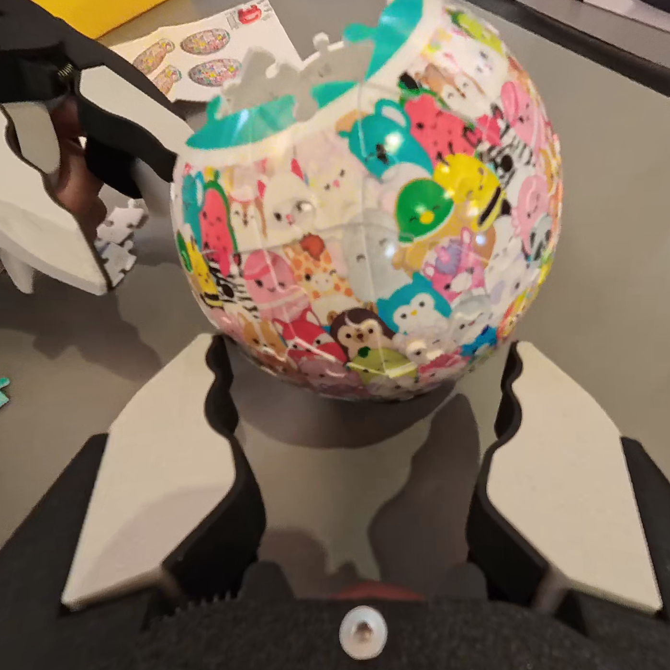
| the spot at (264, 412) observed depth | 19.5 cm |
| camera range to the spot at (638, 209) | 20.3 cm |
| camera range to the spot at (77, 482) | 7.5 cm |
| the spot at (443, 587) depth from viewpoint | 5.3 cm |
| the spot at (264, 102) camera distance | 9.2 cm |
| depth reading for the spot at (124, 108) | 18.6 cm |
